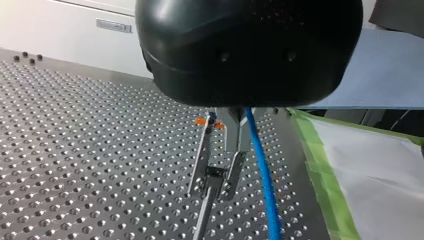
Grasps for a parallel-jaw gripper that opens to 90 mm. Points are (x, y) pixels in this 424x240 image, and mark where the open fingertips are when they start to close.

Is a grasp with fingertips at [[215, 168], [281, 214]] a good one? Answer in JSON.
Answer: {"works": true}

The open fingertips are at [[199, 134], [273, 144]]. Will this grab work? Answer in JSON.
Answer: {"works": false, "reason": "misses"}

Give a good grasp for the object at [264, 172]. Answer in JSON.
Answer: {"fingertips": [[247, 159], [262, 215]]}

